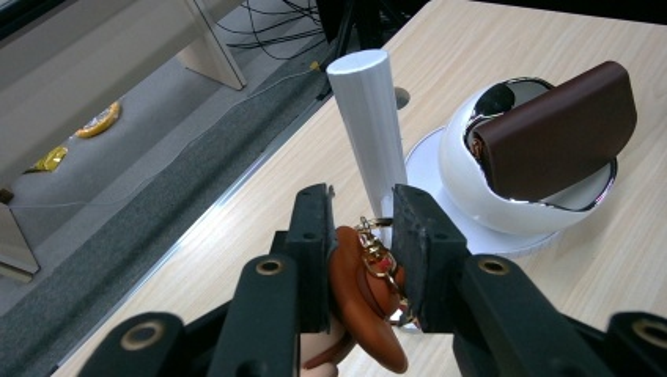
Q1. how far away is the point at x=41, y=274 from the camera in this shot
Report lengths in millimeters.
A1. 1334 mm

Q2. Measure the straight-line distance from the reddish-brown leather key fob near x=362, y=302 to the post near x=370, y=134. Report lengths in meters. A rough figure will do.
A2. 0.06 m

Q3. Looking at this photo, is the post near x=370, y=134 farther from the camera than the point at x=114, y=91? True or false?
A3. false

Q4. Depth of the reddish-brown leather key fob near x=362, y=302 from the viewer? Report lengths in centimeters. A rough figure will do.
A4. 9 cm

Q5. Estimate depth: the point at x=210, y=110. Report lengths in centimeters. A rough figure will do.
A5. 170 cm

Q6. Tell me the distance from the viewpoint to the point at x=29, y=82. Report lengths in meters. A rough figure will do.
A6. 1.02 m

